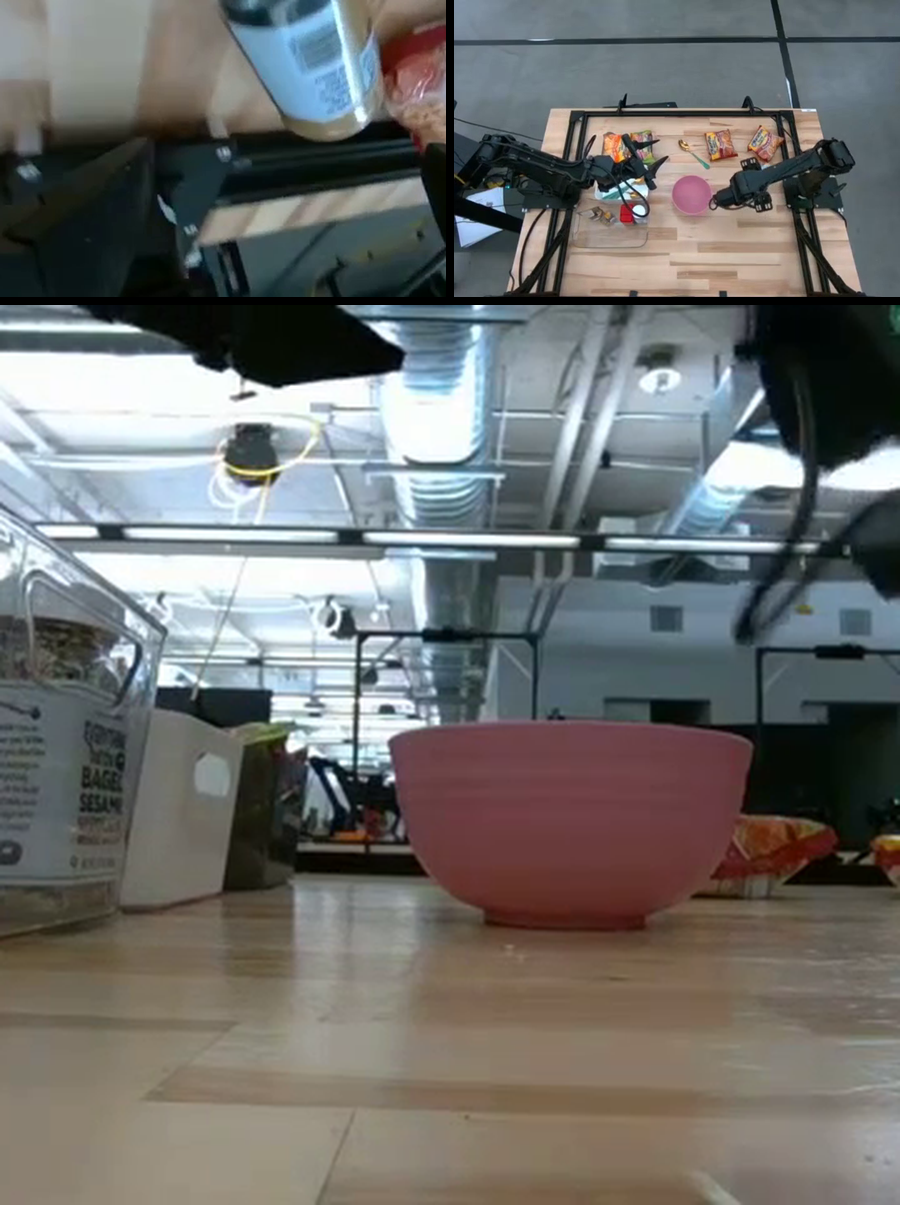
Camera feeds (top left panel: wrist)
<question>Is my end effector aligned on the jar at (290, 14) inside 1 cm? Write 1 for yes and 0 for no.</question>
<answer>0</answer>
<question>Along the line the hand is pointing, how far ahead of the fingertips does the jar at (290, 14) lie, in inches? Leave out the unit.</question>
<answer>2.0</answer>
